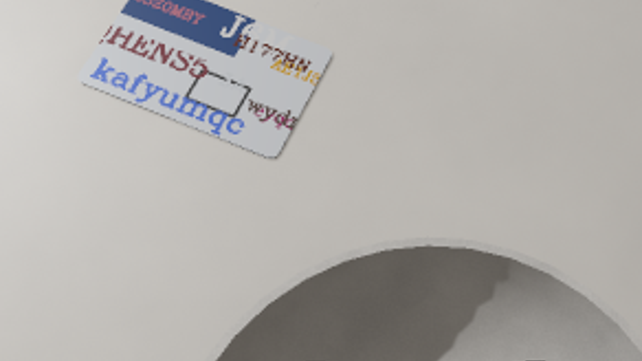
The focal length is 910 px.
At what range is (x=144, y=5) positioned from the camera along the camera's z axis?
39.0cm

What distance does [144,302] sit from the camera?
13.37 inches

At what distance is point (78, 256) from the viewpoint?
13.71 inches

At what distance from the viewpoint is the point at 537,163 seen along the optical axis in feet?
1.157

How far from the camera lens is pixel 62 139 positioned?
1.207 ft

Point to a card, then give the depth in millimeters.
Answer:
(207, 67), 377 millimeters

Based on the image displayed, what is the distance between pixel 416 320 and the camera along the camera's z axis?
31.3 centimetres
